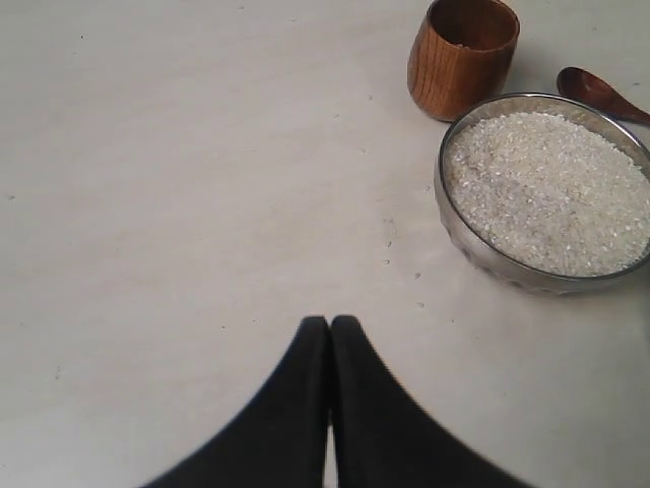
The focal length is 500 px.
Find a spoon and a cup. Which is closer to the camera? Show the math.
Spoon: pixel (579, 85), depth ~ 44.0 cm
Cup: pixel (457, 83), depth ~ 36.9 cm
Compare the depths: 36.9 < 44.0
Closer to the camera: cup
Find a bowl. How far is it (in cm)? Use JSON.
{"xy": [477, 249], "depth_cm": 29.2}
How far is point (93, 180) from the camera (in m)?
0.375
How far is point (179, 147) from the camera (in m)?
0.394
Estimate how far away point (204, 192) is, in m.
0.373
